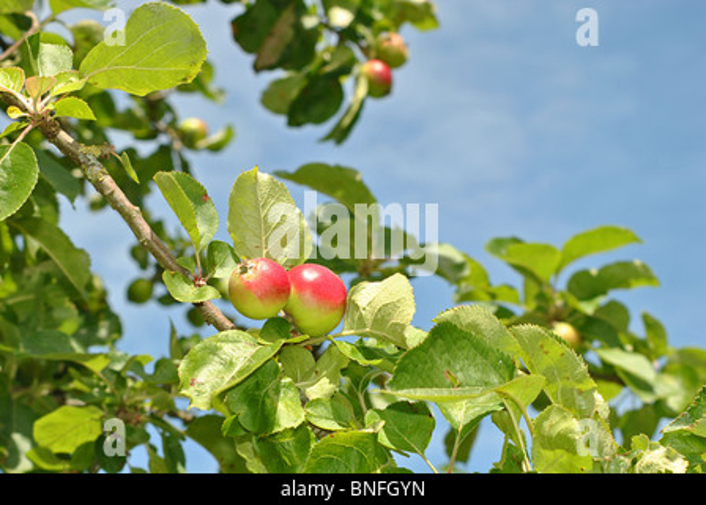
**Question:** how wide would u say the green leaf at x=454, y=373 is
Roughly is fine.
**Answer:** about 0.05 m

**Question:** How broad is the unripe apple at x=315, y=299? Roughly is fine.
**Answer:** about 0.04 m

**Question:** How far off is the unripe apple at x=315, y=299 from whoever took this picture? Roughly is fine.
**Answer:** about 0.66 m

